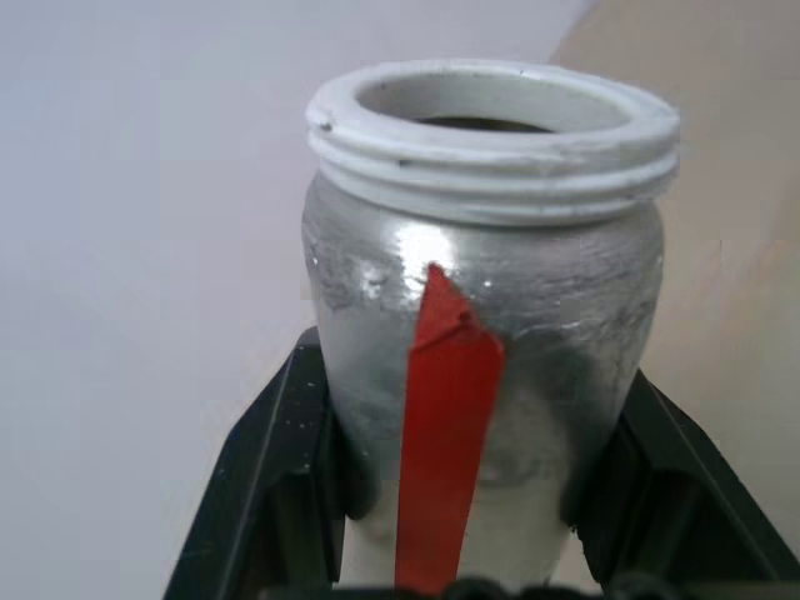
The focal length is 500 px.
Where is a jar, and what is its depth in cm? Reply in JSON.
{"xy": [486, 313], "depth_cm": 5.4}
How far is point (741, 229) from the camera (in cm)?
26.7
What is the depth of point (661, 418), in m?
0.07
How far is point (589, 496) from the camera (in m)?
0.07
